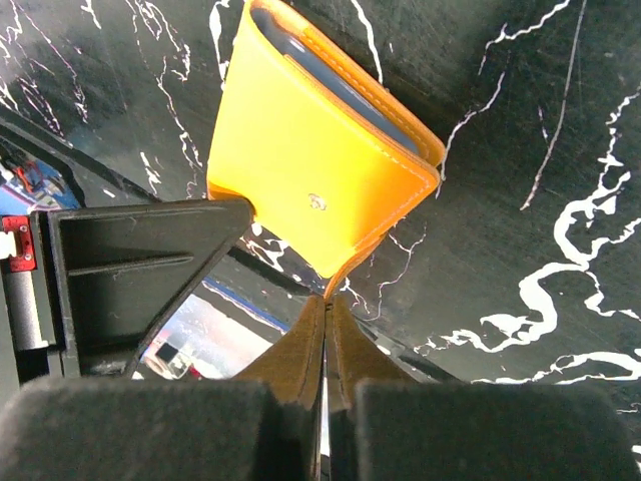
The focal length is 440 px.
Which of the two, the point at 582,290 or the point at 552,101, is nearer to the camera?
the point at 552,101

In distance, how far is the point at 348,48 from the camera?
13.1 cm

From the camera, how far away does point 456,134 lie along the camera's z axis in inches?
5.26

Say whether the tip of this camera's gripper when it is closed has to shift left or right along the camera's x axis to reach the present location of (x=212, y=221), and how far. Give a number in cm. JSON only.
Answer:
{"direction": "left", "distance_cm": 5.0}

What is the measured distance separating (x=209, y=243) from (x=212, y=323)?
300 mm

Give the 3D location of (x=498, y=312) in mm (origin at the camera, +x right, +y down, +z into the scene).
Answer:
(79, 32, 189)

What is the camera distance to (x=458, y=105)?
0.411ft

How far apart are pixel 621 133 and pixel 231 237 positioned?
15.1 centimetres

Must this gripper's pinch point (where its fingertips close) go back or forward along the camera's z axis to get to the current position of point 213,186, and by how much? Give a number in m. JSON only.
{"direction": "forward", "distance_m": 0.050}

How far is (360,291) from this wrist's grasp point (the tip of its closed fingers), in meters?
0.10

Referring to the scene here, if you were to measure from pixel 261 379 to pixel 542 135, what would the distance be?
9.9 centimetres

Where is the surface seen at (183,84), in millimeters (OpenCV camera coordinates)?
(-59, -67, 187)

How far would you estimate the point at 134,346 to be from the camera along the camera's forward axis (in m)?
0.18

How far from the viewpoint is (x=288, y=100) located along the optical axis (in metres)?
0.13

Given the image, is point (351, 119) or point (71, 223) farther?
point (71, 223)

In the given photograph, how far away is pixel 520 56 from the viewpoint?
10.6 centimetres

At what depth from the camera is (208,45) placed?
0.16 meters

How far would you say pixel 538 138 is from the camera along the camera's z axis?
0.393 ft

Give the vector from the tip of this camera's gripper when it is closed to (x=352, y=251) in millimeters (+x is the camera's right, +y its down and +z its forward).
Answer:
(10, -17, 13)

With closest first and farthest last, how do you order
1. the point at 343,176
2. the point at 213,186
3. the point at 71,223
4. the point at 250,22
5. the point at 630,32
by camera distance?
the point at 630,32 < the point at 250,22 < the point at 343,176 < the point at 71,223 < the point at 213,186

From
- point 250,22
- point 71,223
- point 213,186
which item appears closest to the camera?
point 250,22

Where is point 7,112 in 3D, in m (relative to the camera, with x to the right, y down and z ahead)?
(-0.233, -0.095, 0.326)

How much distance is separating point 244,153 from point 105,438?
14.3 cm

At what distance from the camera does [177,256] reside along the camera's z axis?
19.0cm

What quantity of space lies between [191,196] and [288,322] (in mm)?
137

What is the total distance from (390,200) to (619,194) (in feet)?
0.21

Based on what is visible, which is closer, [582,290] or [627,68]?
[627,68]
